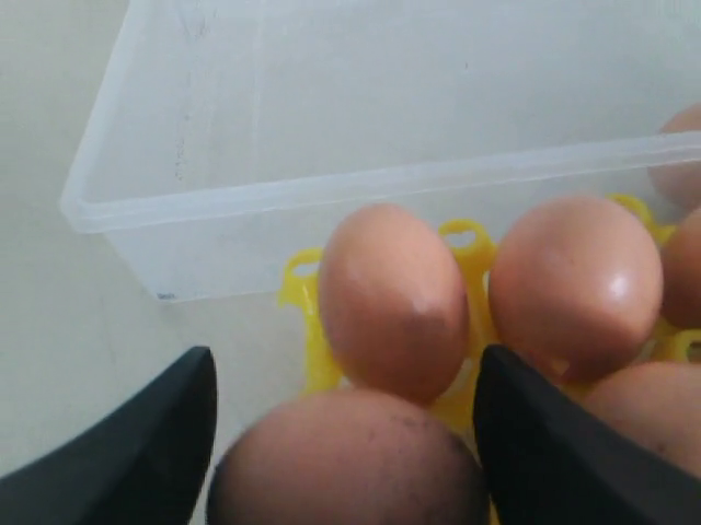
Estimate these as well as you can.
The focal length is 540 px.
Q: What is the distance that the fingertips are from the egg seen at (345, 459), in mm?
A: 32 mm
